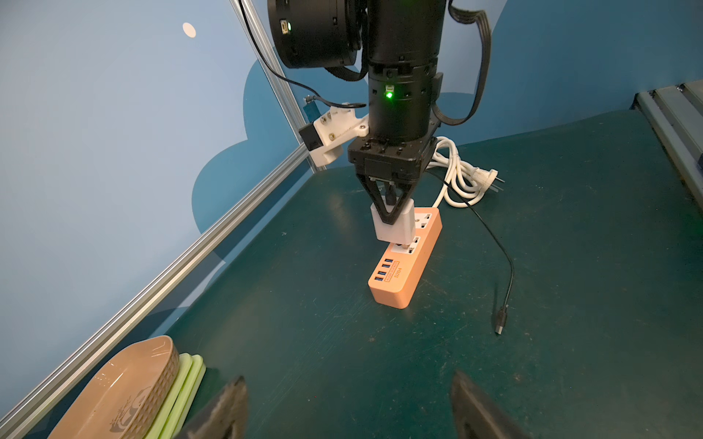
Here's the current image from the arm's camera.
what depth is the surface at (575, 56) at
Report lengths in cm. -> 38.9 centimeters
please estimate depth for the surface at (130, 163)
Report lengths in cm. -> 43.3 centimeters
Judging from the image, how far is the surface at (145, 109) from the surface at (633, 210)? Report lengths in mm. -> 733 millimeters
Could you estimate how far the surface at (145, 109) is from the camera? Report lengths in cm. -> 44.5 centimeters
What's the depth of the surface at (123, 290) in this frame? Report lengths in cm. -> 43.4 centimeters
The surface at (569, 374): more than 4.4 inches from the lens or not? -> yes
